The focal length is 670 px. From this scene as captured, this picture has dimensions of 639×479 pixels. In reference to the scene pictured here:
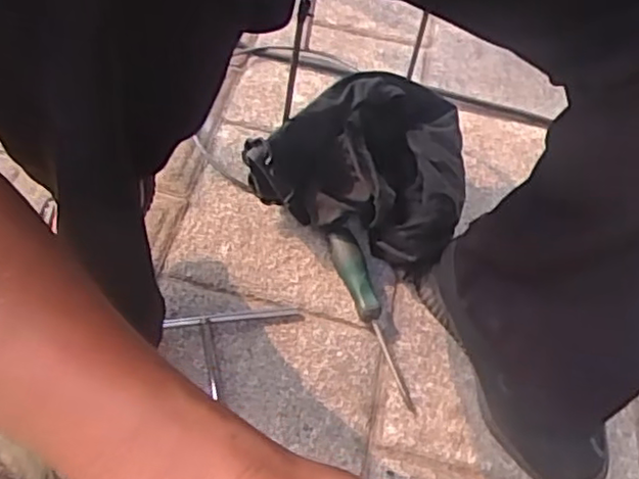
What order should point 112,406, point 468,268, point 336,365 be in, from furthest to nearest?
point 336,365, point 468,268, point 112,406

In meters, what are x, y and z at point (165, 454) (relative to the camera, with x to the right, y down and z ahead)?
(-0.058, 0.081, 0.241)

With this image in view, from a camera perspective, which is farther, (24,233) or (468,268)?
(468,268)

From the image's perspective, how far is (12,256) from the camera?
250 mm

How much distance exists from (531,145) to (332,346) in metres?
0.416

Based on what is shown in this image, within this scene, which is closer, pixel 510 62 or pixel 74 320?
pixel 74 320

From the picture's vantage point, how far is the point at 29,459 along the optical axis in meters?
0.456

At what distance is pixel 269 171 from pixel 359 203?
106 millimetres

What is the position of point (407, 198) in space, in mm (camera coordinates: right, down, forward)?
(94, -44, 740)

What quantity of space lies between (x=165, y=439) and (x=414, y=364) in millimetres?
474

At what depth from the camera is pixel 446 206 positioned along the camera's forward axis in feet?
2.372

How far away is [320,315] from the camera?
2.313 feet

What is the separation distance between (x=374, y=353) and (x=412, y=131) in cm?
25.0

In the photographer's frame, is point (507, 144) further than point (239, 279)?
Yes

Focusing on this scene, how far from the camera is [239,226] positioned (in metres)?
0.756

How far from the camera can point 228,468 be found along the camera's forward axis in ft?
0.805

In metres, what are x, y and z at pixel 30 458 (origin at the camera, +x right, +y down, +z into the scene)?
(-0.209, 0.159, 0.457)

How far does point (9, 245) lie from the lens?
252 mm

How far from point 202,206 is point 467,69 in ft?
1.511

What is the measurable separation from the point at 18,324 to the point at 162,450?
0.073 meters

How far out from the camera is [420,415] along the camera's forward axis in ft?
2.146

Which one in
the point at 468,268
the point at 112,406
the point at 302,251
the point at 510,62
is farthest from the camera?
the point at 510,62

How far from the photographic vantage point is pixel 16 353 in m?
0.241
